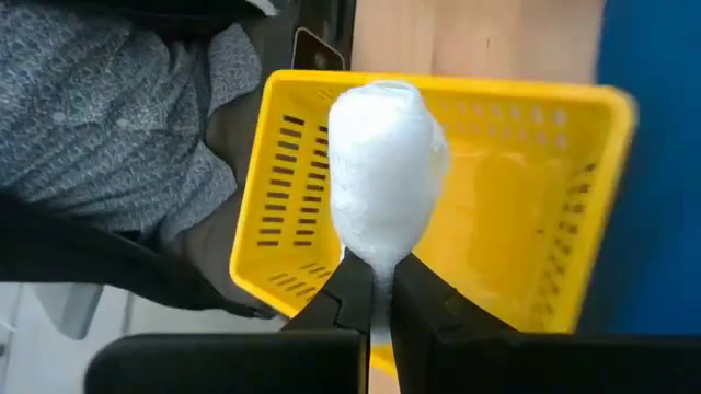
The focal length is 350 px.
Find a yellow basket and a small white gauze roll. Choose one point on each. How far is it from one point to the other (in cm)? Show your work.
Yellow basket: at (531, 252), depth: about 16.3 cm
Small white gauze roll: at (388, 147), depth: about 8.2 cm
Difference across the image: about 8.4 cm
Depth difference = 16.3 - 8.2 = 8.1 cm
Total distance = sqrt(difference across the image^2 + depth difference^2) = sqrt(8.4^2 + 8.1^2) = 11.7 cm
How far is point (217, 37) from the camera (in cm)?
56.2
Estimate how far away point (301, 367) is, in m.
0.035
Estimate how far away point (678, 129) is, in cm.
14.0
